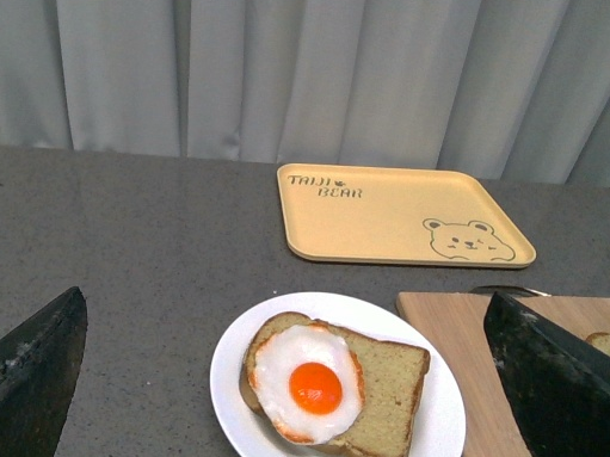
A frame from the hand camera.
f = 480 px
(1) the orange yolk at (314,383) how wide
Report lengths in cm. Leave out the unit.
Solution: 3.5
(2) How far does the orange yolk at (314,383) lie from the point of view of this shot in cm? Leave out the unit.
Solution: 34.6
